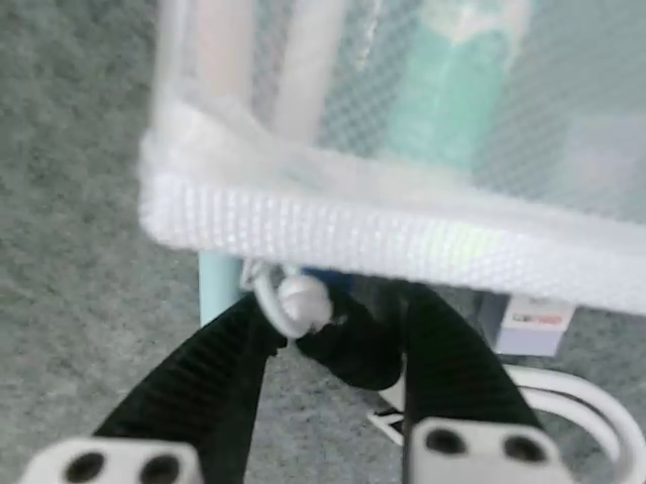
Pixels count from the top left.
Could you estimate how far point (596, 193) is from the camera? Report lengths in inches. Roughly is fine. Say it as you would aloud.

four inches

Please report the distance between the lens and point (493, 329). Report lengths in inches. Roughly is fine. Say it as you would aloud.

five inches

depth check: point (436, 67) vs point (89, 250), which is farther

point (89, 250)

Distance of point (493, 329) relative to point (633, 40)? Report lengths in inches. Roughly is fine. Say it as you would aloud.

three inches

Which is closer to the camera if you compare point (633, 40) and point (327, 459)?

point (633, 40)

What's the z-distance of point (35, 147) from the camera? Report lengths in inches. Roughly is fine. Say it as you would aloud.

four inches

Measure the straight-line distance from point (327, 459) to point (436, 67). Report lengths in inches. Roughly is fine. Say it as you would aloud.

five inches

